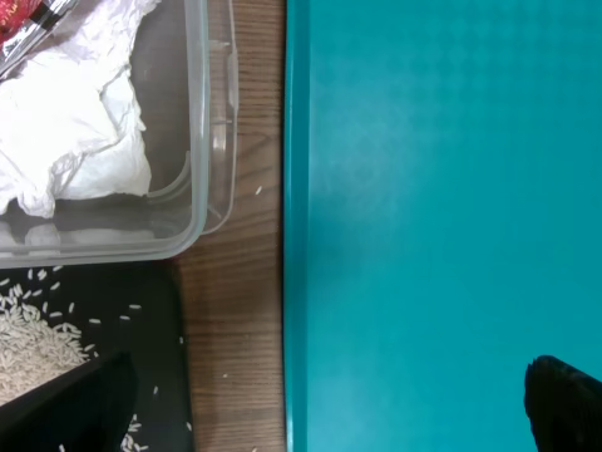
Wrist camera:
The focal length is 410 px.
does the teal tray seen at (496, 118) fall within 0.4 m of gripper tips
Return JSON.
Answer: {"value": true}
